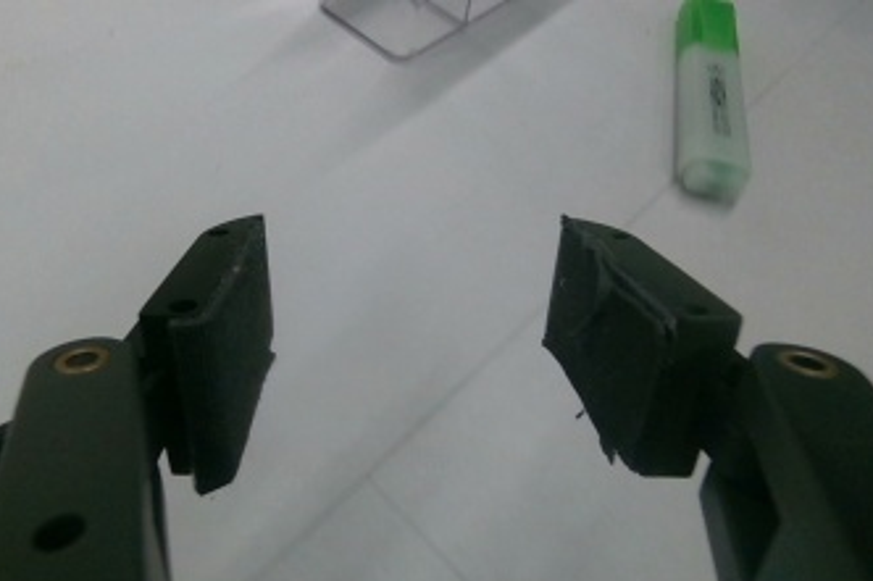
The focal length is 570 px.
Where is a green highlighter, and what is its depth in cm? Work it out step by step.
Pixel: (711, 138)
Edge pixels: (677, 101), (742, 101)
Size in the image = 742 - 677 = 65 px
Real size ~ 2.5 cm
Distance = focal length * real size / size in the image = 570 * 2.5 / 65 = 21.9 cm
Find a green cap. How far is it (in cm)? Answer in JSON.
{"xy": [703, 27], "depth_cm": 25.2}
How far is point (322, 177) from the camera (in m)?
0.219
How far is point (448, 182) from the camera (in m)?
0.220
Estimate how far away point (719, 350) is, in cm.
7.8
